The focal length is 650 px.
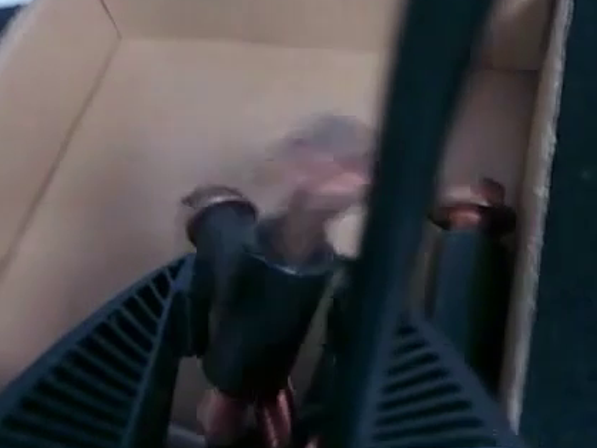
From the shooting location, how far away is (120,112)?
23.6 cm

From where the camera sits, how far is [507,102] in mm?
207

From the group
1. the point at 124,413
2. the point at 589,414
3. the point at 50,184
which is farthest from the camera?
the point at 50,184

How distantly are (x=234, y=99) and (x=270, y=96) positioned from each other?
13 mm

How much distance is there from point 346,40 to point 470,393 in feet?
0.51

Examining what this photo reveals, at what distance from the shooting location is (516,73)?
0.696 feet

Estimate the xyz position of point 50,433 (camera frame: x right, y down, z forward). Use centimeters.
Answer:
(-3.3, 2.7, 8.5)

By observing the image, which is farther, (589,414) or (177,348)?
(589,414)

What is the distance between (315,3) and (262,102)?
0.04m

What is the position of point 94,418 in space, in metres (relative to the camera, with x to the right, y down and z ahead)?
(-0.028, 0.027, 0.090)

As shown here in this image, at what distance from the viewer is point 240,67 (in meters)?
0.23

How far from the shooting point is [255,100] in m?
0.23

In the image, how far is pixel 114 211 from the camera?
0.705 feet

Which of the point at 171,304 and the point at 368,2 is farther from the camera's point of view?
the point at 368,2

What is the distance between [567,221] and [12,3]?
238mm

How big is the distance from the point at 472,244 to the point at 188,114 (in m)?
0.11

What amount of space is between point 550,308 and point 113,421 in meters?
0.12

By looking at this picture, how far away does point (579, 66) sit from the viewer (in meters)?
0.21

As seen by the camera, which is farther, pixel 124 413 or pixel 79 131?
pixel 79 131

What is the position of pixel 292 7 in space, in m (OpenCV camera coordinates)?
(-0.002, -0.073, 0.217)

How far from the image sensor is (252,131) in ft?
0.72

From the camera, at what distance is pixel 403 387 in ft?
0.32

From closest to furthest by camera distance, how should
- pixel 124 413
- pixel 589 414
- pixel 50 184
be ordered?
pixel 124 413 < pixel 589 414 < pixel 50 184
